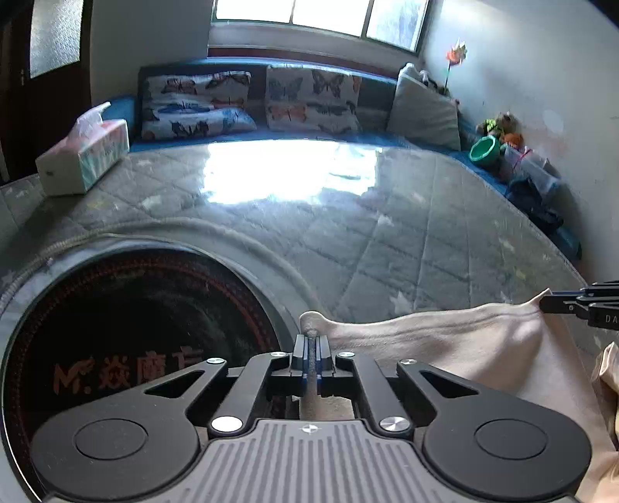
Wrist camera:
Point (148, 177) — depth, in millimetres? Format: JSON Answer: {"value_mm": 301}
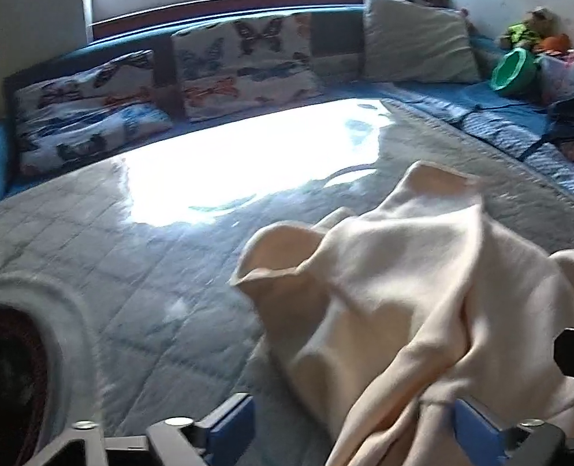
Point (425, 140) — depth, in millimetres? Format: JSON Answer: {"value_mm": 501}
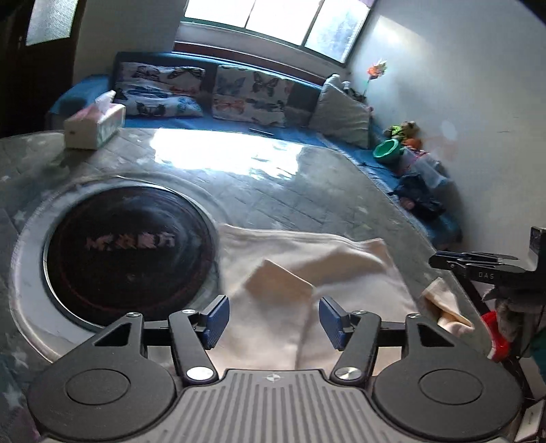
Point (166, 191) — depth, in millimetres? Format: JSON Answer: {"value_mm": 362}
